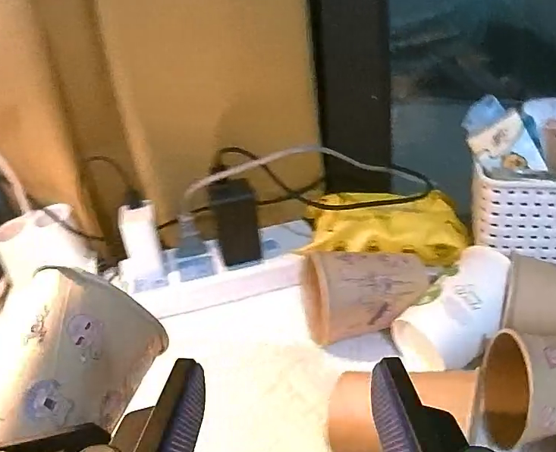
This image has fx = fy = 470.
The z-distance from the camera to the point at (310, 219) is 46.7 centimetres.
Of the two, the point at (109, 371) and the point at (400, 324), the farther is the point at (400, 324).
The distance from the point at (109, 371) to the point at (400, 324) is 19.4 centimetres.
